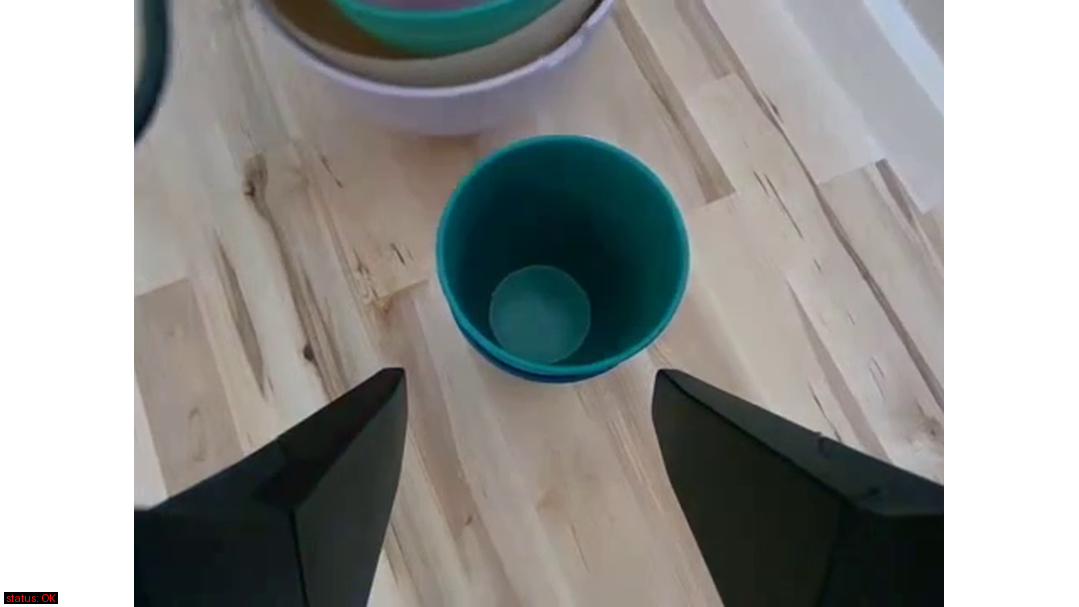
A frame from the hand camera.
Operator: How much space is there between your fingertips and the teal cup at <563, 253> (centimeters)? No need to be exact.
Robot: 17 cm.
